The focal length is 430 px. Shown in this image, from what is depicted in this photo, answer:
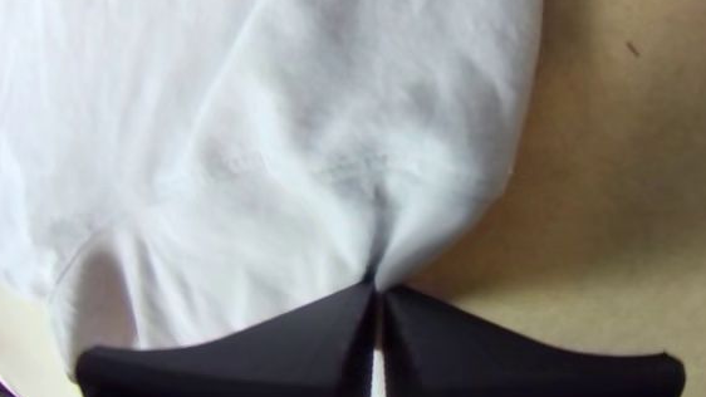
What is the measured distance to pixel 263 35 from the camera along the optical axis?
0.310 ft

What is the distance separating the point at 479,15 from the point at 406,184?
40 mm

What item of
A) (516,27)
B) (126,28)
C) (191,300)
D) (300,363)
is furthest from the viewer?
(191,300)

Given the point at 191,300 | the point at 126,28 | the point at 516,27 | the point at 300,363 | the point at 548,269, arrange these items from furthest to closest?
the point at 191,300
the point at 126,28
the point at 548,269
the point at 516,27
the point at 300,363

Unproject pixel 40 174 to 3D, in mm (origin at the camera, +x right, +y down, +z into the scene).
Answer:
(-140, -9, 156)

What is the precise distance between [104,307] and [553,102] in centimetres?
17.3

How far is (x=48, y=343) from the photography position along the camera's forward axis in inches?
8.84

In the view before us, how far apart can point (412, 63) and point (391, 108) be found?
11mm

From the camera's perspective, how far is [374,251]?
4.03 inches

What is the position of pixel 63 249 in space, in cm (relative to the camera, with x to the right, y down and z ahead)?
(-12.9, 2.4, 16.0)

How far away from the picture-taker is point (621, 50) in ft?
0.244

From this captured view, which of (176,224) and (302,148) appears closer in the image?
(302,148)

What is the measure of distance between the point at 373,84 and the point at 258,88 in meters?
0.029

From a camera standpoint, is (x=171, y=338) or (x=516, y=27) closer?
(x=516, y=27)

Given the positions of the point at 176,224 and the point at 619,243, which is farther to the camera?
the point at 176,224

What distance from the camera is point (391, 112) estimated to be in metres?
0.092

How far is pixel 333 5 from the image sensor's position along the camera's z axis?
8.8cm

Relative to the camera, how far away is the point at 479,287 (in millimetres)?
104

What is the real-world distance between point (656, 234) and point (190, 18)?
134mm

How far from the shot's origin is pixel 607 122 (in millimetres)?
81

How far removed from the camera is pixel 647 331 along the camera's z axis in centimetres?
9.2

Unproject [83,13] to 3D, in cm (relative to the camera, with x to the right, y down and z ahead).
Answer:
(-9.8, -6.4, 12.2)
